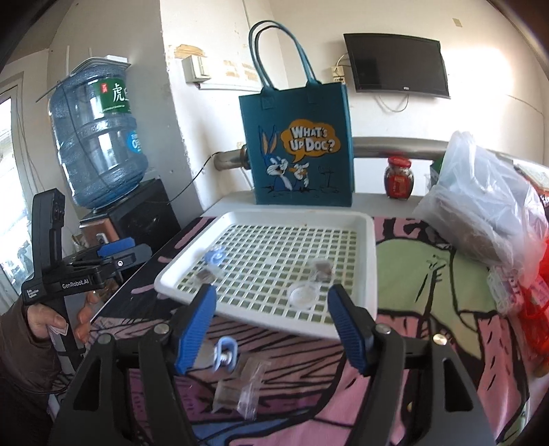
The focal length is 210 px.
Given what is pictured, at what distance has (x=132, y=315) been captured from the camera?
11.01 inches

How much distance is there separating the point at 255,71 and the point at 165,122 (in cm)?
65.1

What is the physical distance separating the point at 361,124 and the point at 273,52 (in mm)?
817

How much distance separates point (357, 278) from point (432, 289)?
11.7cm

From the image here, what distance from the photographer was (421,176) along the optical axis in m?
1.226

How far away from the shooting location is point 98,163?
0.356 m

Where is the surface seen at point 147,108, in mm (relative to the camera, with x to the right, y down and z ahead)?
(-380, -375, 476)

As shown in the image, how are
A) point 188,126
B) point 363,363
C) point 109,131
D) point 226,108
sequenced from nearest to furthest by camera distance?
point 363,363 → point 109,131 → point 188,126 → point 226,108

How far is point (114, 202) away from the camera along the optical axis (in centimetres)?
44.1

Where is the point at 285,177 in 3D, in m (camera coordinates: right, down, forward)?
(0.034, -0.136, 0.523)

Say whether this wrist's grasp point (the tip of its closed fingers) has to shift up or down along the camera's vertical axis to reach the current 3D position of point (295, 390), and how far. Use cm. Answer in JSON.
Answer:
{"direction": "down", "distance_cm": 12.3}

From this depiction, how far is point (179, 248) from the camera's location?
0.438 m

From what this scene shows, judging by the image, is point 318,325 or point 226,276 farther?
point 226,276

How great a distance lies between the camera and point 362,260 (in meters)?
0.283

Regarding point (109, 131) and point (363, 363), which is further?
point (109, 131)

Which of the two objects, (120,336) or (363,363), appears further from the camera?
(120,336)

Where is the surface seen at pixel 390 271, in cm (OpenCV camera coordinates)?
(17.9, 6.0, 27.9)

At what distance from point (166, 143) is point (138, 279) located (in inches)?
15.85

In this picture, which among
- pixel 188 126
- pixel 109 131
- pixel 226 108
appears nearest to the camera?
pixel 109 131

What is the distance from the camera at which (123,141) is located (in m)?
0.407

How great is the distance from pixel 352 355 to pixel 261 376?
0.160m

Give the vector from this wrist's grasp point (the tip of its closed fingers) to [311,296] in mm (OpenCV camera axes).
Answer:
(50, 46, 128)

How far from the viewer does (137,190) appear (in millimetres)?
489

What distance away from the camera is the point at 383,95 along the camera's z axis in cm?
111.4

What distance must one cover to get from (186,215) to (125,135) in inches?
13.01

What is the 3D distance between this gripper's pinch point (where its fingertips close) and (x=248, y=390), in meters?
0.130

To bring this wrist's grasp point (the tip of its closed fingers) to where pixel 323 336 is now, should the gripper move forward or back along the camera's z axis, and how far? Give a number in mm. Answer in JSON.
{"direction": "forward", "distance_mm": 55}
